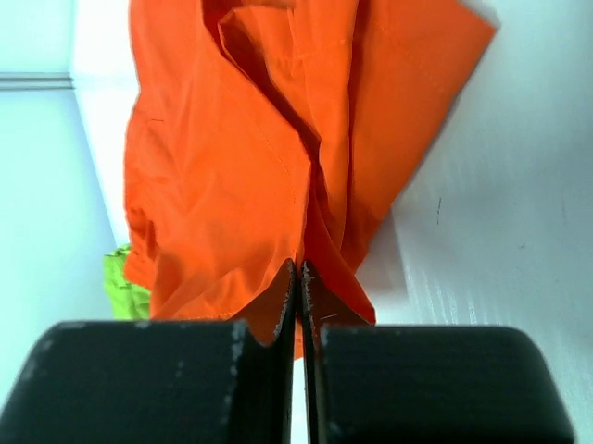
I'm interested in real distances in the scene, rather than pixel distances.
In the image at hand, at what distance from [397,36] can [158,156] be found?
0.279 meters

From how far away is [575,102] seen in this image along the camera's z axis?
0.107 metres

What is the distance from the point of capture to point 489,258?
0.138 metres

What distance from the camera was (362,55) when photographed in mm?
158

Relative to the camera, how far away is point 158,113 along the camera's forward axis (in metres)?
0.344

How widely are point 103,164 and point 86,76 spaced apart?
0.176m

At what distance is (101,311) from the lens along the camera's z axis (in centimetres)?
84.6

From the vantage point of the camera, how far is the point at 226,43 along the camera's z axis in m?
0.208

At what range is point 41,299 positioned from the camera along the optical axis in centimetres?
77.9

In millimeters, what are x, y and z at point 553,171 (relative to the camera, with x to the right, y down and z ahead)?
(84, -14, 115)

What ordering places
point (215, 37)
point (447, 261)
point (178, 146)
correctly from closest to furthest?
point (447, 261) → point (215, 37) → point (178, 146)

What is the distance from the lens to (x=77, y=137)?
0.841 meters

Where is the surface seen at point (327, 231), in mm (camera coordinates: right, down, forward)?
(15, 7, 171)

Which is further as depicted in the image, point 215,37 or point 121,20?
point 121,20

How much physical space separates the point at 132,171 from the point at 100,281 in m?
0.545

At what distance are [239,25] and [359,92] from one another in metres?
0.093

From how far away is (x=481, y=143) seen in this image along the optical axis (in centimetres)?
13.1

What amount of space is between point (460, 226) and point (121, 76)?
498 mm

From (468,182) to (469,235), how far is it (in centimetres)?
2.1

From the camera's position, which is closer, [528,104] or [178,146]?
[528,104]

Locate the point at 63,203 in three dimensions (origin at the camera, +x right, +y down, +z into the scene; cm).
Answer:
(-52.8, -2.5, 81.5)

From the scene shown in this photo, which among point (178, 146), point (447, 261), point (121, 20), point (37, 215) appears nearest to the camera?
point (447, 261)

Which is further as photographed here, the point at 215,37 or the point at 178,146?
the point at 178,146
